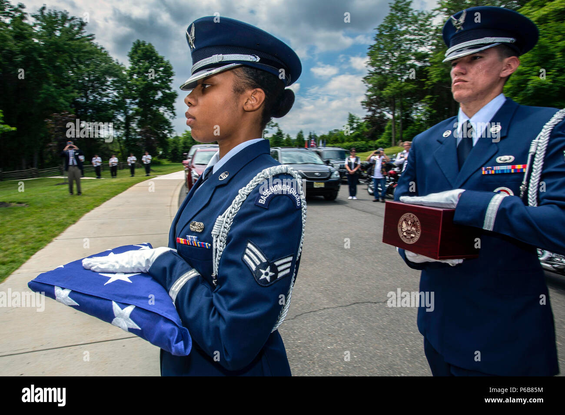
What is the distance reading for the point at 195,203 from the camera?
4.26 ft

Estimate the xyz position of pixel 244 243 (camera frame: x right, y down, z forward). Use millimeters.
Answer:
(-105, 100, 993)

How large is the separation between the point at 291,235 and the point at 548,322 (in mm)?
1119

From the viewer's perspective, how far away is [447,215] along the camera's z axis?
1271 mm

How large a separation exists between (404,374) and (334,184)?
9.96 m

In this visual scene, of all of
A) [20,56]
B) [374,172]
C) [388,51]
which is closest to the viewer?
[374,172]

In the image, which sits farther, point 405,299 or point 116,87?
point 116,87

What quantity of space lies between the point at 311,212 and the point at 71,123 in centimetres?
2635

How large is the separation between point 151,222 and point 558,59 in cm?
1173

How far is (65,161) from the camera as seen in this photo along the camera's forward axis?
1296 cm

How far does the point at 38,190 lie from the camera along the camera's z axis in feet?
50.2

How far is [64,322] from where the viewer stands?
3.60 meters

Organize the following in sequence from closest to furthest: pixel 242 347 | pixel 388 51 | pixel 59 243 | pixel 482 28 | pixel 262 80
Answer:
1. pixel 242 347
2. pixel 262 80
3. pixel 482 28
4. pixel 59 243
5. pixel 388 51

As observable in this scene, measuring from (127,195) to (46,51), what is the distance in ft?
84.0

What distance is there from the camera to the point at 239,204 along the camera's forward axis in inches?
43.6

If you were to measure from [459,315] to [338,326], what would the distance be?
2295 mm

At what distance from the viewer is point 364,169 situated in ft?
62.7

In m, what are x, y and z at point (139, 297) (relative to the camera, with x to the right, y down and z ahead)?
(-0.40, 0.25, 0.99)

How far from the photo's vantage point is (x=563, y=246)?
1114 millimetres

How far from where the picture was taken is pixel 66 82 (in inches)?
1404

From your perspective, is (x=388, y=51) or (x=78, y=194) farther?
(x=388, y=51)

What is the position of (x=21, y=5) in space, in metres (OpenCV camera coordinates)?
(-20.21, -15.63, 27.47)

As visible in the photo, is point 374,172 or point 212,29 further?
point 374,172
